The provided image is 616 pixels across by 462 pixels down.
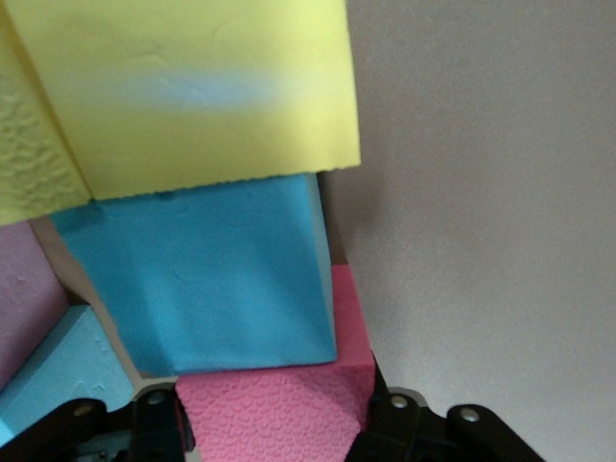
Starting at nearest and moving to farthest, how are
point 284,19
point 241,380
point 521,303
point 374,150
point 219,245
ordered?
point 284,19 < point 219,245 < point 241,380 < point 374,150 < point 521,303

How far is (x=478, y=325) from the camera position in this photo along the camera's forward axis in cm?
17.4

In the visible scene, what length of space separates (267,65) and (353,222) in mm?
88

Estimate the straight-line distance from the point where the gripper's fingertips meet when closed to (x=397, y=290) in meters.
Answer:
0.061

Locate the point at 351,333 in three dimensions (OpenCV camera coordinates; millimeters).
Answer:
(13, 32, 121)

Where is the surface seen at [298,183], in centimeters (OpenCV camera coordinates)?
(-0.3, -1.1, 8.0)

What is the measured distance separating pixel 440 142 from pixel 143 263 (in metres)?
0.104

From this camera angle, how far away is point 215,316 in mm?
98

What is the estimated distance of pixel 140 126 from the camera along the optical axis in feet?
0.240

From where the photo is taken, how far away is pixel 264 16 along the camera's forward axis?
64mm

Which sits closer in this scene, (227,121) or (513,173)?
(227,121)

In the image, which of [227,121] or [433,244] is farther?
[433,244]

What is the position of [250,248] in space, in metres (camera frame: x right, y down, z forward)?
(-0.014, 0.003, 0.088)

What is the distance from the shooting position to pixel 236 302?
96mm

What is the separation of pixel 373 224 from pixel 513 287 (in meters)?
0.071

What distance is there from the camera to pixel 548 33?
0.115 metres

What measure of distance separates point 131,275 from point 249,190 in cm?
3.9

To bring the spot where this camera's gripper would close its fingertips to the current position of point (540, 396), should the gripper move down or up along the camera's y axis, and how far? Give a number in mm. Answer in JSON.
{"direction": "down", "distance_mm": 24}

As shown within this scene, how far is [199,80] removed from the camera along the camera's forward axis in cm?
6.9

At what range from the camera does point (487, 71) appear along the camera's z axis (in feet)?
0.397

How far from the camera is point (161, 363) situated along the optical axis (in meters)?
0.107

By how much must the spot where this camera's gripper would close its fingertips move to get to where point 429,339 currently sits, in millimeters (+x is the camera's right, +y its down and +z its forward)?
(67, -12, 15)

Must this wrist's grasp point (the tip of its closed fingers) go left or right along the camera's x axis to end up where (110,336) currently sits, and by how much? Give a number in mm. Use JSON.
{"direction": "left", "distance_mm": 87}

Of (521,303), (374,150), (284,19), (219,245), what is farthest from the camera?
(521,303)

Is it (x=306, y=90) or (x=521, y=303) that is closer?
(x=306, y=90)

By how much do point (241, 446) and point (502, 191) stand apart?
130mm

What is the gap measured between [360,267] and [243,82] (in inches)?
4.11
